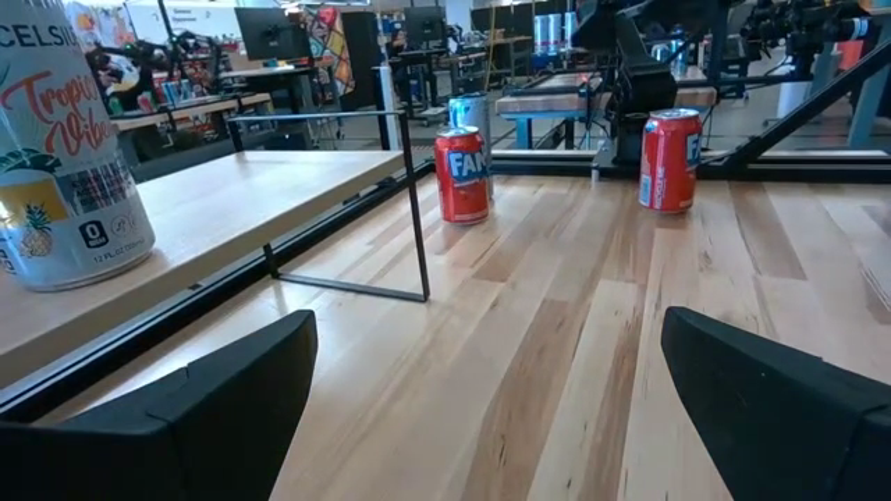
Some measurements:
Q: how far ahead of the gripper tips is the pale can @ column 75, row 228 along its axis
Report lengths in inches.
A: 3.1 in
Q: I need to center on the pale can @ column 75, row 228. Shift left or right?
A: left
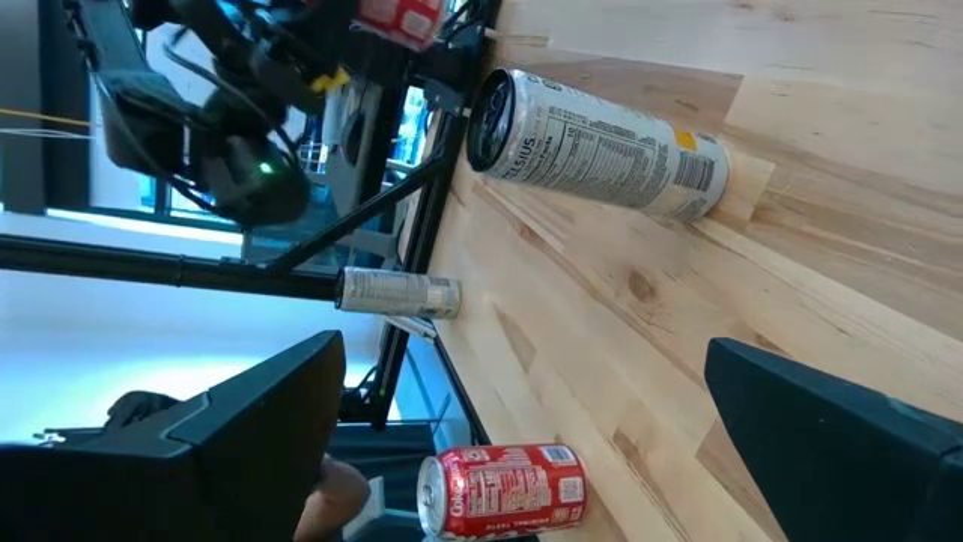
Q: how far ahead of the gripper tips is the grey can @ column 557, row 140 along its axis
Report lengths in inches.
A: 6.3 in
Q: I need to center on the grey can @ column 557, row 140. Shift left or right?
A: right
